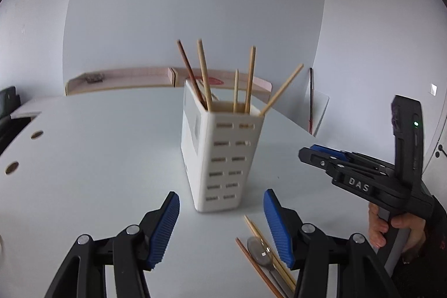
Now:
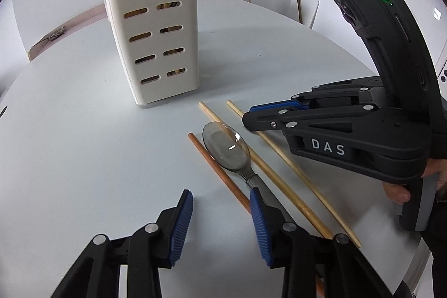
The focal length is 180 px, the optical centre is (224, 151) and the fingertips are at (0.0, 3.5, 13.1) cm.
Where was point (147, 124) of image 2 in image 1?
[204, 226]
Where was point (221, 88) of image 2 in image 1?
[253, 207]
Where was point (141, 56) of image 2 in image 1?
[214, 170]
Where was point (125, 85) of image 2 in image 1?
[183, 186]
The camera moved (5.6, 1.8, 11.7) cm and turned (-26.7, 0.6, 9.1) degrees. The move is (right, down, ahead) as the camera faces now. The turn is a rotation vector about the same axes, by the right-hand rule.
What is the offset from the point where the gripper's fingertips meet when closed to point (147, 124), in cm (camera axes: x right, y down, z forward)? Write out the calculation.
Match in image 1: (204, 226)
Lens distortion: too large to triangulate
Depth ≈ 17.5 cm
Right of the camera ≈ -8.0 cm
Down from the camera ≈ -2.8 cm
Offset = (right, down, depth) - fingertips = (-8.0, -2.8, 17.5) - (0.0, 3.5, 13.1) = (-8.0, -6.3, 4.4) cm
Between the fingers? no
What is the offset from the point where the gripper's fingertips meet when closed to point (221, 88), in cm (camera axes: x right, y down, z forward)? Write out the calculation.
Match in image 1: (253, 207)
Lens distortion: too large to triangulate
Depth ≈ 21.4 cm
Right of the camera ≈ -0.3 cm
Down from the camera ≈ -7.9 cm
Offset = (right, down, depth) - fingertips = (-0.3, -7.9, 21.4) - (0.0, 3.5, 13.1) = (-0.3, -11.4, 8.3) cm
Between the fingers? no
